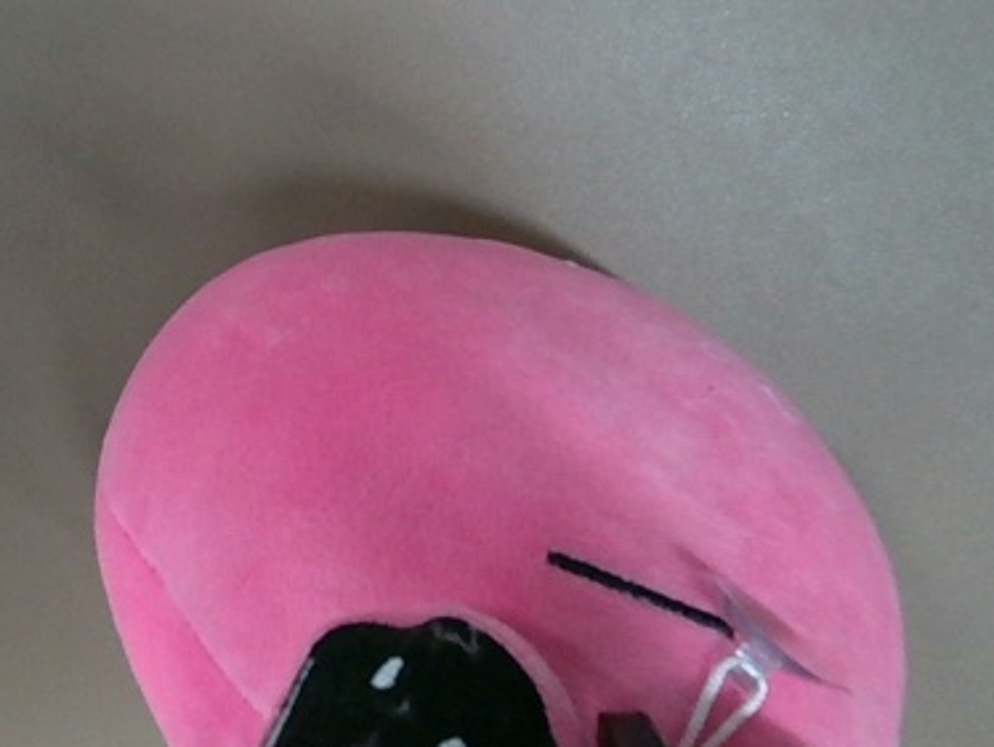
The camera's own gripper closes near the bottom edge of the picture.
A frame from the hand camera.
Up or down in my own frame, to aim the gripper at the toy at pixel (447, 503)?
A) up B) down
A
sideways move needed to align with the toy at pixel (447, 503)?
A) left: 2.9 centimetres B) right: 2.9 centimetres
B
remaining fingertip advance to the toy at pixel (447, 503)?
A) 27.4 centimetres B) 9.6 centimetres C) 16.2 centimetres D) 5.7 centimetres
D
